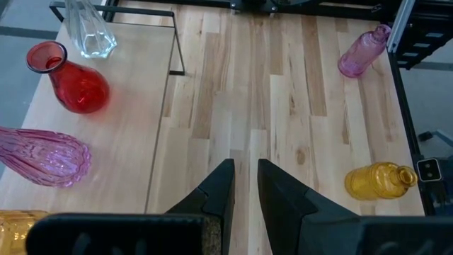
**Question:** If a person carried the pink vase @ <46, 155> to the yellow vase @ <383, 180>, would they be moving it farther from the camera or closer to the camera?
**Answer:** Farther

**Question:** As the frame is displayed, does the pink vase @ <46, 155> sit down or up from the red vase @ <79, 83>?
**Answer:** Down

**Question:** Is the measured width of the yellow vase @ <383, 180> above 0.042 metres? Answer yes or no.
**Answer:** Yes

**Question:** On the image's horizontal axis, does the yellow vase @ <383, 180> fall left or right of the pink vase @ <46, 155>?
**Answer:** Right

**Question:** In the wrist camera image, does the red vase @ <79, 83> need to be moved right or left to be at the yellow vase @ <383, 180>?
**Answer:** Right

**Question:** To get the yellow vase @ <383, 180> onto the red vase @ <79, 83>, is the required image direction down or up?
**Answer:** Up

